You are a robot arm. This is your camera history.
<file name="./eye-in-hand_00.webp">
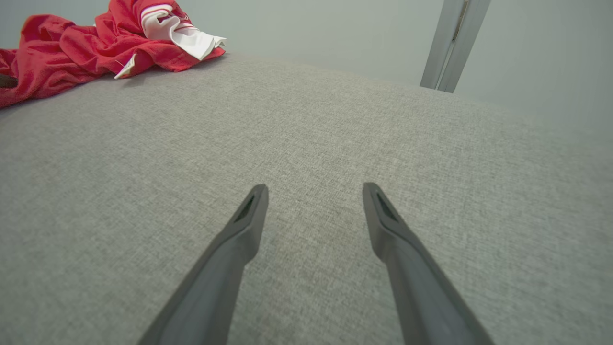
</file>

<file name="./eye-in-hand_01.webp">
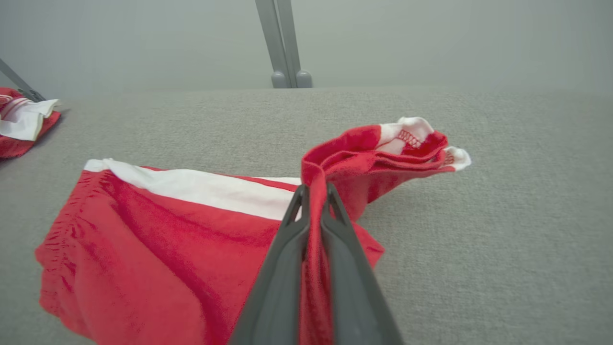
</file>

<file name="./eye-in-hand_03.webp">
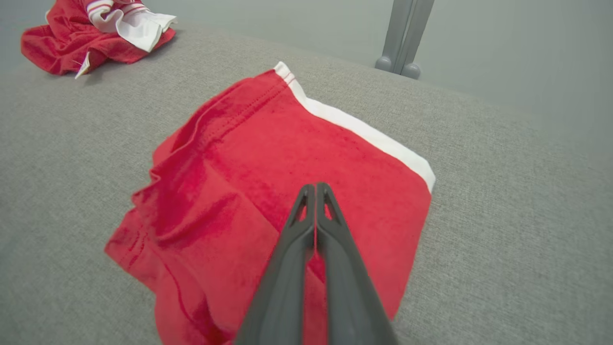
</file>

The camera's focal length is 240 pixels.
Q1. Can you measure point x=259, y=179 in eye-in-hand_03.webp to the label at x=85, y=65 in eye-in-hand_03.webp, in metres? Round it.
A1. About 0.29 meters.

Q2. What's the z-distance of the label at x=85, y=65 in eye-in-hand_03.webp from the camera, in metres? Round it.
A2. It's about 0.27 meters away.

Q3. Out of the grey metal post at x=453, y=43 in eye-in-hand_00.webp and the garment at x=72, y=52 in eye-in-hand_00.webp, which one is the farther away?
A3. The grey metal post is more distant.

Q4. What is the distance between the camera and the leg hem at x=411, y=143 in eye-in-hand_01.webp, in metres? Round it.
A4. Looks like 0.13 meters.

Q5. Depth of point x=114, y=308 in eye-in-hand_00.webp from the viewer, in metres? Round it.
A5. Approximately 0.09 meters.

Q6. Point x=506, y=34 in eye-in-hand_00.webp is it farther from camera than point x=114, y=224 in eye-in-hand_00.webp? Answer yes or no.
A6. yes

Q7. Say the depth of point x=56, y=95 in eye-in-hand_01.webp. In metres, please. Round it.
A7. The depth is 0.84 meters.

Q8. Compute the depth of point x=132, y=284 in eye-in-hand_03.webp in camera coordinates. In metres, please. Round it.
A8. It's 0.15 meters away.

